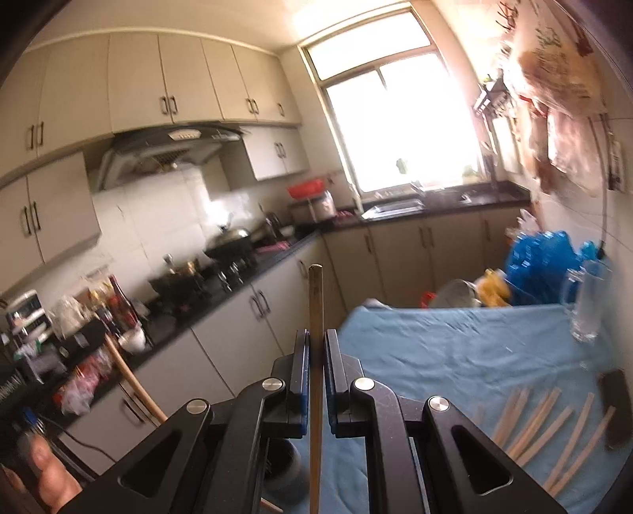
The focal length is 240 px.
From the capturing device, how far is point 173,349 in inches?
31.60

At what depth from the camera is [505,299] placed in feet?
2.17

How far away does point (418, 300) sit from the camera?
1573mm

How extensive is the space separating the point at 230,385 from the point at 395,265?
1233mm

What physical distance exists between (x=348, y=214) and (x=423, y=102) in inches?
46.16

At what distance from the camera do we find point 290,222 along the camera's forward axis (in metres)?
2.06

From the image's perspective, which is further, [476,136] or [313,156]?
[313,156]

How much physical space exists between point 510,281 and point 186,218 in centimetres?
176.2

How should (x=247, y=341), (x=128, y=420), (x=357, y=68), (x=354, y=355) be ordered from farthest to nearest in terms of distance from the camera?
(x=357, y=68)
(x=247, y=341)
(x=128, y=420)
(x=354, y=355)

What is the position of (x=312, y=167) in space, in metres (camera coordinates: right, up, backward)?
(0.007, 0.990, -2.111)

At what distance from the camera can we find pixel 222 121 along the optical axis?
121.6 cm

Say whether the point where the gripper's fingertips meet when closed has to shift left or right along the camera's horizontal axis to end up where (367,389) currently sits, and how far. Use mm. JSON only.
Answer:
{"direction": "right", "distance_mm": 18}

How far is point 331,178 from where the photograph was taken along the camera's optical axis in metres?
2.08

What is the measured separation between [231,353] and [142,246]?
82.6 centimetres

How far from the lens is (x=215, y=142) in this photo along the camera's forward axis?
1.19 m

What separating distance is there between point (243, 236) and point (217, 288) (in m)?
0.34

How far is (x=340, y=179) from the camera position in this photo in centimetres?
204.2

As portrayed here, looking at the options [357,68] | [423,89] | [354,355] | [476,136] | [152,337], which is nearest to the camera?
[354,355]

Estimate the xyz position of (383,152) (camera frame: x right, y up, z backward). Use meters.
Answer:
(0.618, 1.041, -1.840)

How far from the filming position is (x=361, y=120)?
1.79m

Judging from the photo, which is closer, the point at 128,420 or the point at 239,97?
the point at 128,420

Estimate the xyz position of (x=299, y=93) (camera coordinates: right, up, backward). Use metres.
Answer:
(-0.115, 1.678, -1.804)

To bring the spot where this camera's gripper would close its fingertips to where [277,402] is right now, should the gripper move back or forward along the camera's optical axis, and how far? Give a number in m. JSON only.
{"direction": "back", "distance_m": 0.054}

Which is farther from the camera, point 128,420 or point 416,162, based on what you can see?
point 416,162

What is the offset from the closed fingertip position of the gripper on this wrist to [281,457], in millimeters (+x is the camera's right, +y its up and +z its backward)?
(-41, -206, -122)

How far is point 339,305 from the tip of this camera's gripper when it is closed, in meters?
1.77

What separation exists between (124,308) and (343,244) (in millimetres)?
1402
